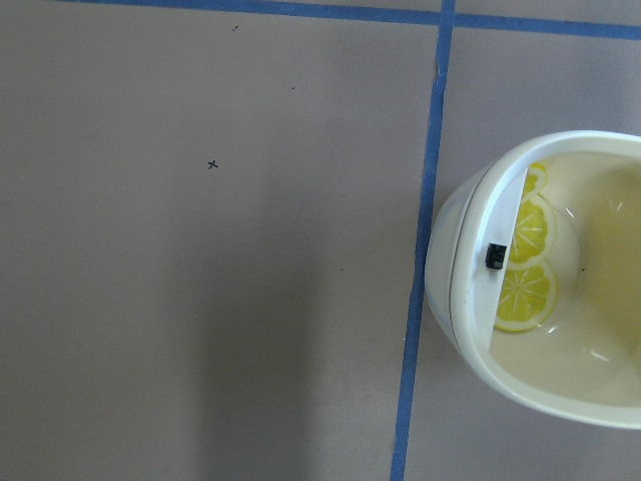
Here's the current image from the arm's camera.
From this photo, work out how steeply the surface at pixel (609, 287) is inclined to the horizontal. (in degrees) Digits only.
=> 81
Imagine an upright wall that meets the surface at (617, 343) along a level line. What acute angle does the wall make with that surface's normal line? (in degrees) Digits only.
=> 83
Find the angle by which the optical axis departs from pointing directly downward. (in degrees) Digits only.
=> 4
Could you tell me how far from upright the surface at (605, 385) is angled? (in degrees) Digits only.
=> 1
